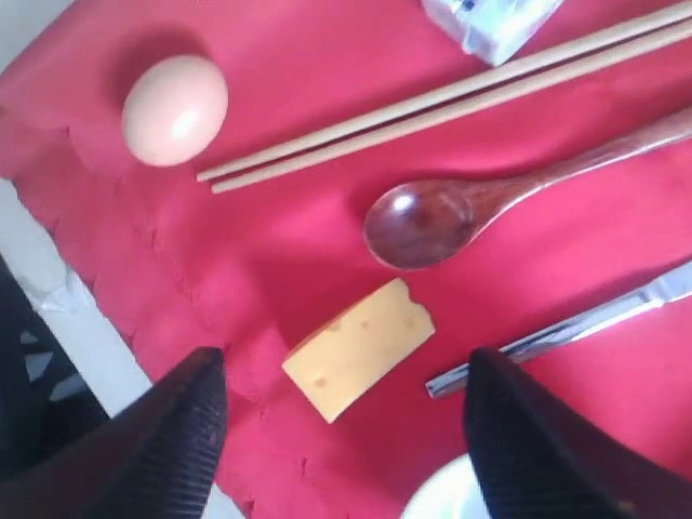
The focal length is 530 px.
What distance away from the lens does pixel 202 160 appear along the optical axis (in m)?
0.28

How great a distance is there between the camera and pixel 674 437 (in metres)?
0.24

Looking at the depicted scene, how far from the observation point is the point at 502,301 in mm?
248

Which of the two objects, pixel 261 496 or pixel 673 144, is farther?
pixel 261 496

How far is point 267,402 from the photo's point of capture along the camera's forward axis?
276mm

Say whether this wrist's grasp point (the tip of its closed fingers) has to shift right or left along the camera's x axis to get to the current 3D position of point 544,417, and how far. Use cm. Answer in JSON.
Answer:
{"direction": "right", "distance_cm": 3.1}

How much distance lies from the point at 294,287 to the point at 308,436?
0.08 meters

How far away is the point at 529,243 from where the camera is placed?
0.798 feet

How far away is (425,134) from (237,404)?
166mm

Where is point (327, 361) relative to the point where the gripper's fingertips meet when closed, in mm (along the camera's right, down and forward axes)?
(-9, 20, 110)

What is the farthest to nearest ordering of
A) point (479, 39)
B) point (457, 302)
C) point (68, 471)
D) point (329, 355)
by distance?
point (457, 302) > point (329, 355) > point (479, 39) > point (68, 471)

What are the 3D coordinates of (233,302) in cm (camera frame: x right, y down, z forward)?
(-5.8, 3.3, 27.8)

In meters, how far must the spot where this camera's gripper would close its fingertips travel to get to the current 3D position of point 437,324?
0.14

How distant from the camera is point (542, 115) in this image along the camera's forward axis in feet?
0.78

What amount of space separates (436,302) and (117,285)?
170 millimetres

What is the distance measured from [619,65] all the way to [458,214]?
0.09 meters

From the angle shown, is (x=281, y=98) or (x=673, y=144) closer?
(x=673, y=144)

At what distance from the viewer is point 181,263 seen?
0.928ft

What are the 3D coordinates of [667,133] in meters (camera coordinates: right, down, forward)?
(0.134, -0.043, 0.222)

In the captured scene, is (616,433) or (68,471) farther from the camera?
(616,433)

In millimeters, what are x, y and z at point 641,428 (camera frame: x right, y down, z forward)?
(133, 85, 240)

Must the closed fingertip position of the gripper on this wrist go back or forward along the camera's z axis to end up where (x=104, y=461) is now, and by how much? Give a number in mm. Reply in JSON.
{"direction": "back", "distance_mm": 47}

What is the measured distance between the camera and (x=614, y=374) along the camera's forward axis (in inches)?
9.48

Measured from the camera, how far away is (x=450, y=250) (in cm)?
24.3

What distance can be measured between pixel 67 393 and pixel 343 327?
0.897 feet

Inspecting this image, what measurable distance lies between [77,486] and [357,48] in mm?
224

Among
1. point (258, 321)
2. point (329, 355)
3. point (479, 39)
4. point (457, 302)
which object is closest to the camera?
point (479, 39)
